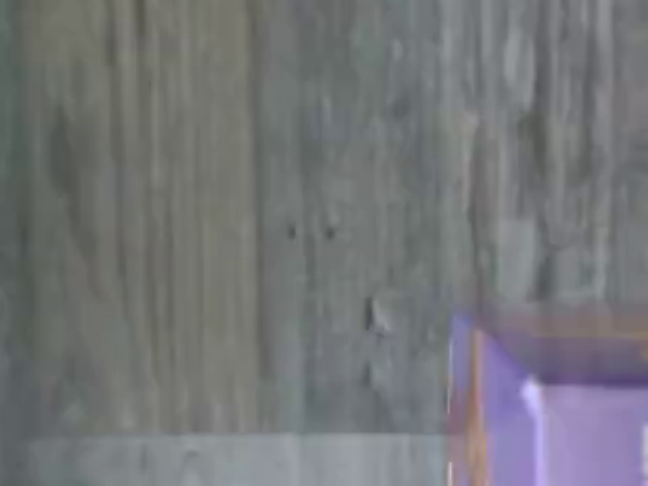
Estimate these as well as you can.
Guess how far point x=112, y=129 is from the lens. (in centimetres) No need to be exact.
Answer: 49
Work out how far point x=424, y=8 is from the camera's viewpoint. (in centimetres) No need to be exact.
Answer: 48
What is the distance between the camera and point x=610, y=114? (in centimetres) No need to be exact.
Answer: 47
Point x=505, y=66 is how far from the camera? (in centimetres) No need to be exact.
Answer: 47
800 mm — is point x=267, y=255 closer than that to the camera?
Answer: Yep.
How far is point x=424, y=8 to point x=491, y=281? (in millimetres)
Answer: 121
